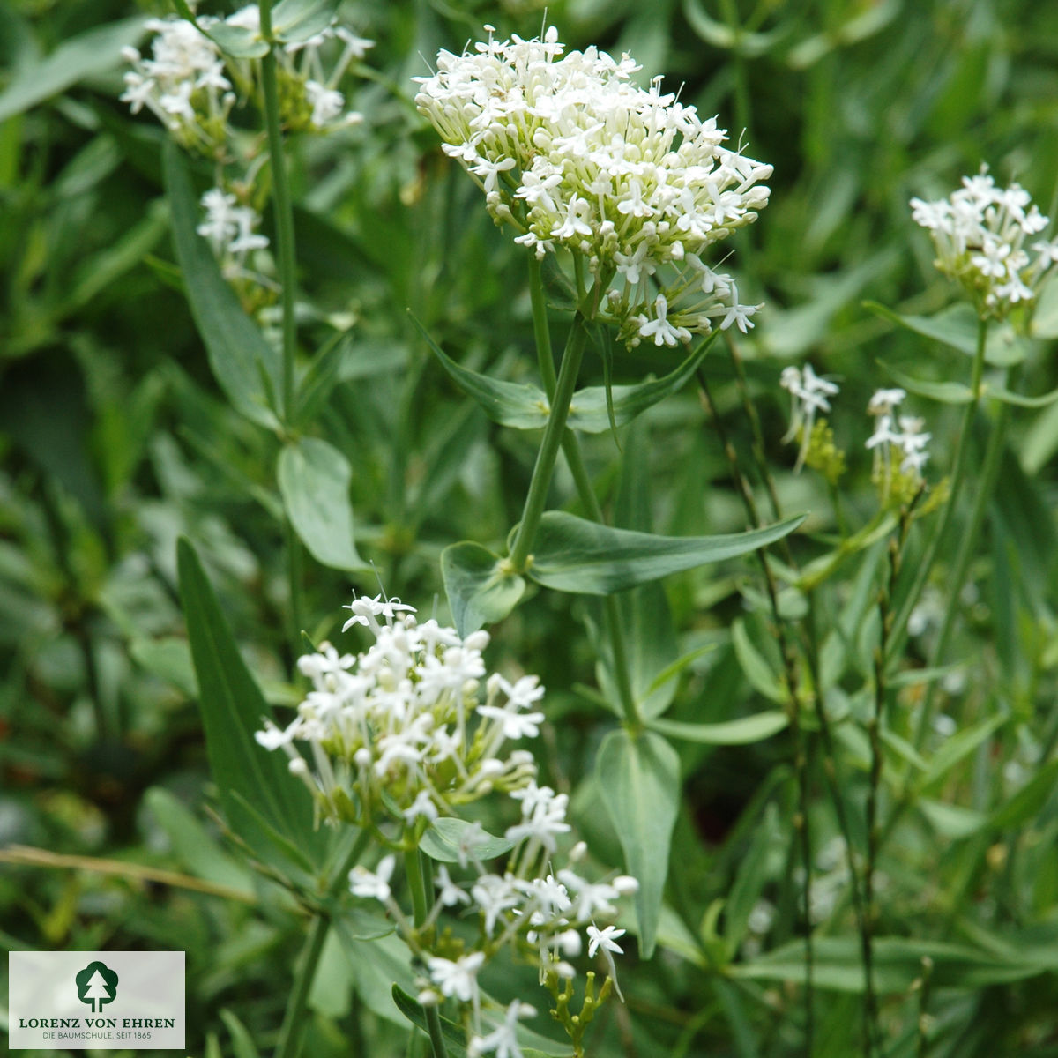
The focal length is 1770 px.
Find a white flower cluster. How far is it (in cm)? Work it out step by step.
Location: (602, 175)
Endpoints: (443, 52), (757, 306)
Size in the image = √((757 − 443)² + (306 − 52)²) = 404 px
True size ≈ 7.9 cm
Distance from the camera = focal length × true size ÷ size in the image = 1770 × 7.9 ÷ 404 = 34.6 cm
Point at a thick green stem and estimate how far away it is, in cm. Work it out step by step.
Location: (583, 488)
Endpoints: (529, 259), (637, 726)
Size in the image = √((637 − 529)² + (726 − 259)²) = 479 px
True size ≈ 10.3 cm
Distance from the camera = focal length × true size ÷ size in the image = 1770 × 10.3 ÷ 479 = 38.1 cm
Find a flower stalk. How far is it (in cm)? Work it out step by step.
Location: (948, 508)
Endpoints: (890, 663), (986, 317)
Size in the image = √((986 − 890)² + (663 − 317)²) = 359 px
True size ≈ 8.7 cm
Distance from the camera = focal length × true size ÷ size in the image = 1770 × 8.7 ÷ 359 = 42.9 cm
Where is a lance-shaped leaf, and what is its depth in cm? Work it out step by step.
Location: (237, 724)
Endpoints: (180, 543), (271, 857)
Size in the image = √((271 − 180)² + (857 − 543)²) = 327 px
True size ≈ 7.5 cm
Distance from the camera = focal length × true size ÷ size in the image = 1770 × 7.5 ÷ 327 = 40.6 cm
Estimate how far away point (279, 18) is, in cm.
41.3
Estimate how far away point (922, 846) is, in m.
0.531
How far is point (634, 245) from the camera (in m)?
0.346
